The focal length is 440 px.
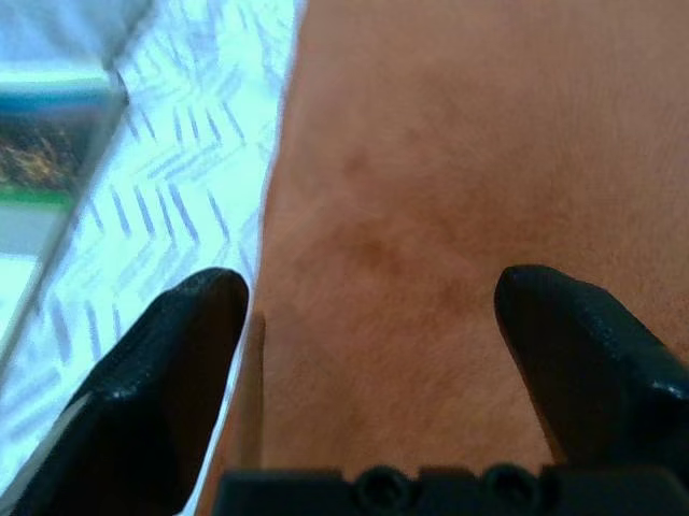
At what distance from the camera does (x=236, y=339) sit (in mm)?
101

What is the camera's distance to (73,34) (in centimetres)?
30.2

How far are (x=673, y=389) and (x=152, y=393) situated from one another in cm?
7.1

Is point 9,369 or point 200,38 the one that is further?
point 200,38

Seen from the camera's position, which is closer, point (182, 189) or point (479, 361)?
point (479, 361)

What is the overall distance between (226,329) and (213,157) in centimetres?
18.0

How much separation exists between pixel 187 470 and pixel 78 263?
0.189 metres

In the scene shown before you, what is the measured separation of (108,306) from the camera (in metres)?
0.209

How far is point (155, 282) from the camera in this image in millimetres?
214

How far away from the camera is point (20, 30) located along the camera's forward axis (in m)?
0.297

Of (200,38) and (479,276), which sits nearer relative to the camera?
(479,276)

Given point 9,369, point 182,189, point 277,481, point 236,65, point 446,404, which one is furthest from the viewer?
point 236,65

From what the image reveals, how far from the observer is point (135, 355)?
0.064m

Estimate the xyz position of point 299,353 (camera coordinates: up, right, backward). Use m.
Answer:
(-0.027, -0.013, -0.119)

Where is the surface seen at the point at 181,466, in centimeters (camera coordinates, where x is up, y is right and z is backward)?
(-3.3, -2.6, -6.8)

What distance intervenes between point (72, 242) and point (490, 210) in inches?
8.25

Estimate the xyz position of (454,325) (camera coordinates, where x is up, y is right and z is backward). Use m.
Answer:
(-0.019, 0.030, -0.118)

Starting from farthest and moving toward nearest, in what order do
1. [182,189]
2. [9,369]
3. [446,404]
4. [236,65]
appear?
[236,65] → [182,189] → [9,369] → [446,404]

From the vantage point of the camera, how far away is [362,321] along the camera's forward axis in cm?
12.1

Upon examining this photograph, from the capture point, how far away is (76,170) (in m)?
0.244

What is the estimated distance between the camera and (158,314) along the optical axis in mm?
73

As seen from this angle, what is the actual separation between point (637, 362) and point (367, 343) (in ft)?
0.218

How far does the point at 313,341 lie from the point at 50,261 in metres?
0.177
